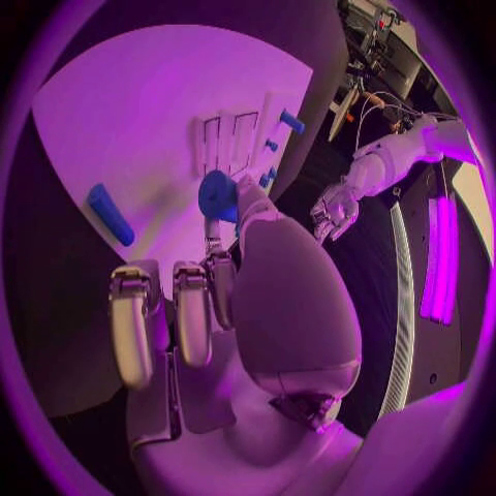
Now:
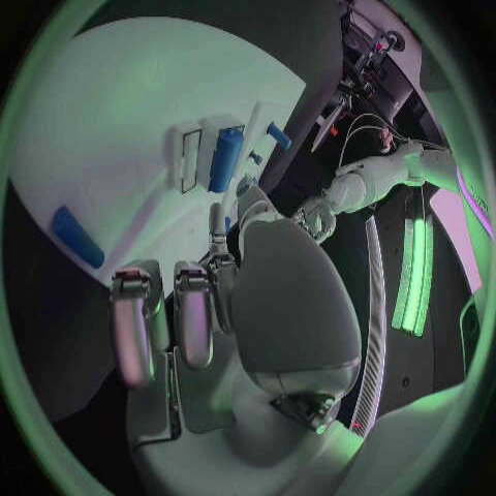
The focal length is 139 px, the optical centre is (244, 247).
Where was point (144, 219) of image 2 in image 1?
[171, 202]
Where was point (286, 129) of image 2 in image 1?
[299, 115]
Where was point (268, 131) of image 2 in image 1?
[281, 119]
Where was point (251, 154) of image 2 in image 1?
[267, 142]
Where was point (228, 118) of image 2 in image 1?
[243, 106]
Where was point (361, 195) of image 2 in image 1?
[381, 176]
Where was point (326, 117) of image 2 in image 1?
[339, 103]
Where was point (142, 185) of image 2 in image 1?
[169, 169]
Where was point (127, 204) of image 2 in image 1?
[157, 186]
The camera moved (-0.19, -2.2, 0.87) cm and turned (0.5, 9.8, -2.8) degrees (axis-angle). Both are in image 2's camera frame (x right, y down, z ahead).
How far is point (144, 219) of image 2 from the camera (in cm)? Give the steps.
In image 1: (171, 202)
Lens distortion: too large to triangulate
Depth by eye ≈ 11.9 cm
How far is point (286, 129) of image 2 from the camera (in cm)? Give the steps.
In image 1: (299, 115)
Lens distortion: too large to triangulate
Depth by eye ≈ 28.3 cm
